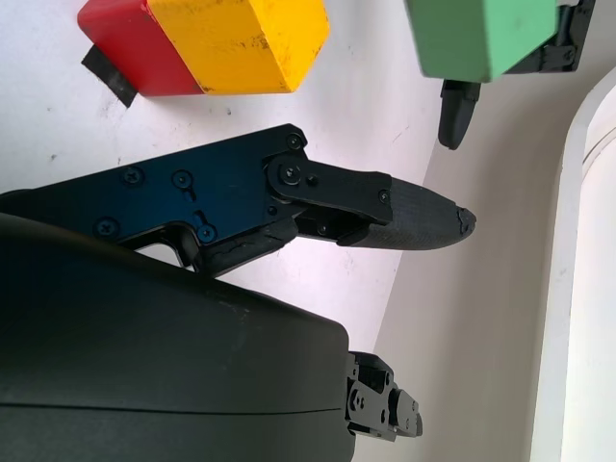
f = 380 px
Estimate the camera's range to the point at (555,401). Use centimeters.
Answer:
50.7
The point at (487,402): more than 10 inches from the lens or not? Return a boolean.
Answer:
True
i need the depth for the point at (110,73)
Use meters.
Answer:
0.188
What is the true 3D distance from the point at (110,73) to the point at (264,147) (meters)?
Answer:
0.146
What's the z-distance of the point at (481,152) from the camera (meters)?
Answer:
1.010
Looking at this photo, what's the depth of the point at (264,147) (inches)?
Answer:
3.6
